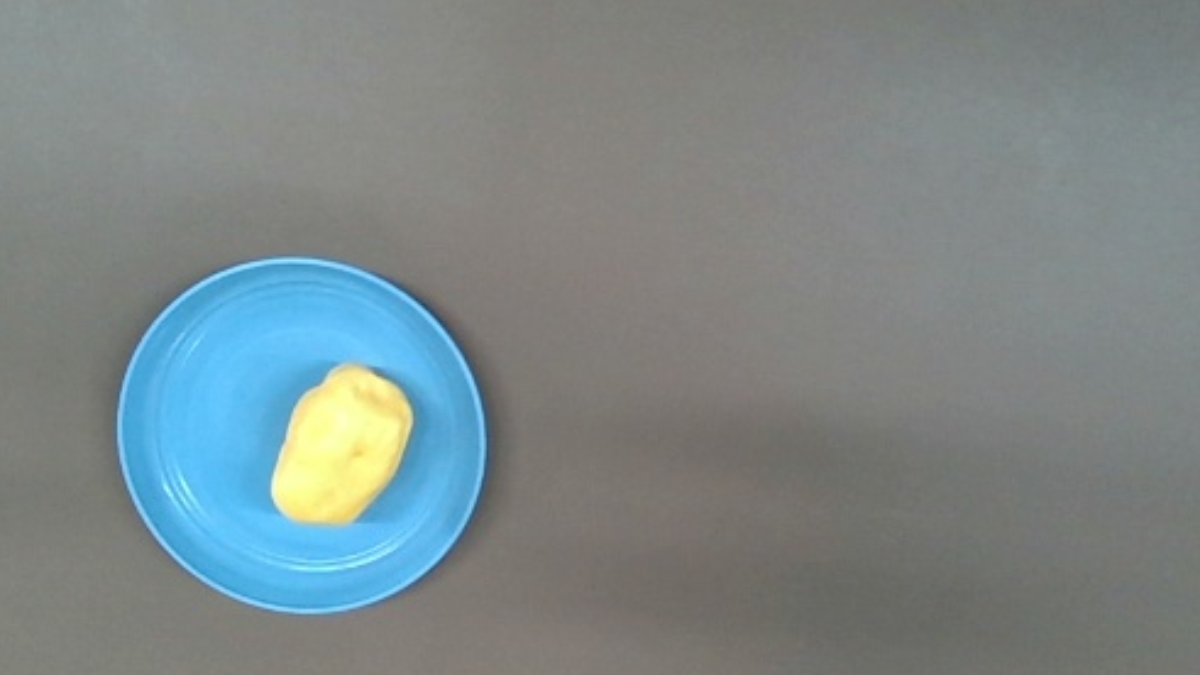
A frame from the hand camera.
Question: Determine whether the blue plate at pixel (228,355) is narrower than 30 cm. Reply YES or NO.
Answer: YES

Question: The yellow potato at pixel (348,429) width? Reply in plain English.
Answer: I'd say 5.9 cm.

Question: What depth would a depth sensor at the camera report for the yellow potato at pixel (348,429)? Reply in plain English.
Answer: It's about 47.8 cm away.

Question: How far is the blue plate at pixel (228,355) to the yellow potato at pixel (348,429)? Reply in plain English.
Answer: Best guess: 9.1 cm.

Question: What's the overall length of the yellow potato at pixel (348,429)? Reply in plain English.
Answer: It's 8.3 cm long.

